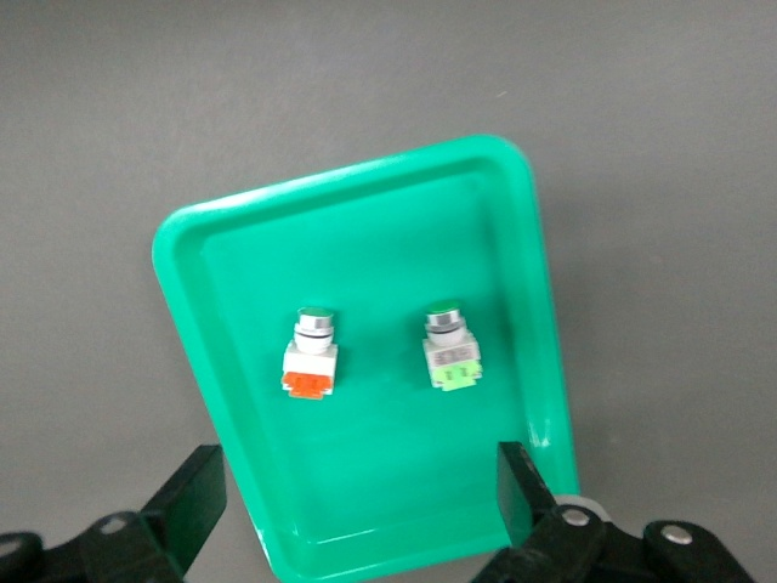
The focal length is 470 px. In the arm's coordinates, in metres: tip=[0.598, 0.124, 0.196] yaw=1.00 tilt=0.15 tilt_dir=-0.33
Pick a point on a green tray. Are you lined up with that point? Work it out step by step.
Green tray: pixel (368, 482)
Going straight down, the gripper lands at: (369, 315)
Error right in the image ≈ -0.005 m
Error up in the image ≈ -0.151 m
Image right, in the arm's axes = (cos(yaw), sin(yaw)) = (cos(1.00), sin(1.00)) = (0.540, 0.841)
Image up, in the arm's axes = (-sin(yaw), cos(yaw)) = (-0.841, 0.540)
Move = error right × image right + error up × image up = -0.005 × (0.540, 0.841) + (-0.151) × (-0.841, 0.540) = (0.124, -0.086) m
Target = tip + move = (0.598, 0.124) + (0.124, -0.086) = (0.722, 0.038) m
Distance to move = √(0.124² + (-0.086)²) = 0.151 m
Lined up (within 0.02 m)? 0.151 ≥ 0.02, so no
